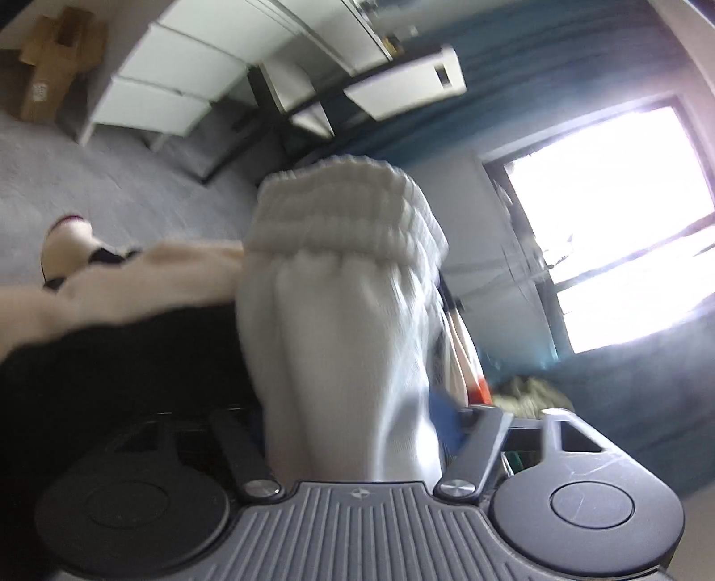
From the camera's point of view, is the spot at pixel <546, 60> or the spot at pixel <615, 421> farther away?
Answer:
the spot at pixel <615, 421>
Tell me the distance from the camera to the spot at pixel <593, 345>. Round it.
Answer:
137 centimeters
Check which of the spot at pixel <576, 107> and the spot at pixel <119, 172> is farther from the camera.
Answer:
the spot at pixel <576, 107>
